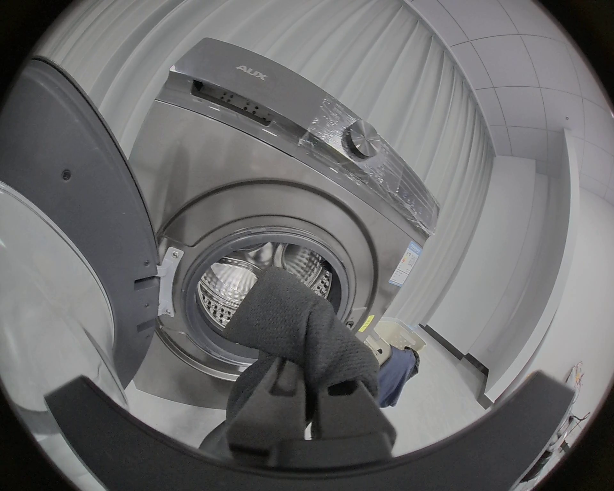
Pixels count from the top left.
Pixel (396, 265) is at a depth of 35.1 centimetres.
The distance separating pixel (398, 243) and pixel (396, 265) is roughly 5.6 centimetres.
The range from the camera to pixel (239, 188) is 21.2 centimetres.
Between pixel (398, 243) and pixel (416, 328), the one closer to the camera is pixel (398, 243).
